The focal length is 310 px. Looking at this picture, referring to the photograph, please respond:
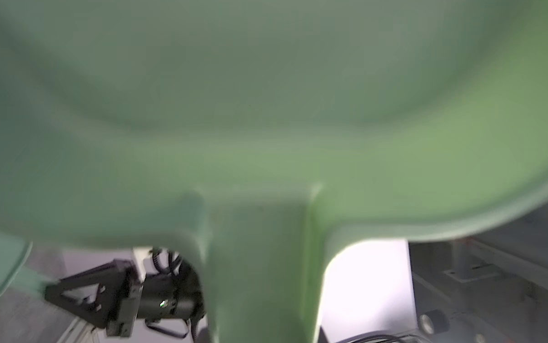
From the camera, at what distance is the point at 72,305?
14.08 inches

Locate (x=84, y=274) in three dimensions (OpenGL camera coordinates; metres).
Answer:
(-0.244, -0.123, -0.378)

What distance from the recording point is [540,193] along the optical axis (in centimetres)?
6.3

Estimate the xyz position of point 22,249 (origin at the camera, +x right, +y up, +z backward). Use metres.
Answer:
(-0.294, -0.086, -0.339)

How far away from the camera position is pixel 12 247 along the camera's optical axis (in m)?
0.334

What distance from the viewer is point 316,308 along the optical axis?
0.228 feet

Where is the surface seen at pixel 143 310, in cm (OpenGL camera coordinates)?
(-17.2, -17.1, -39.2)

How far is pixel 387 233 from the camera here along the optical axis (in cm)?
6.3

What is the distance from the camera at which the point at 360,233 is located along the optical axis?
63 millimetres

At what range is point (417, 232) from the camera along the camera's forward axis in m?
0.064

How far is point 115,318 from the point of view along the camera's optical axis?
365 mm

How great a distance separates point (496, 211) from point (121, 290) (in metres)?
0.414

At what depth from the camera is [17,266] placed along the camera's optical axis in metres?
0.334

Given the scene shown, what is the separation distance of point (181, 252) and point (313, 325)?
0.034 m
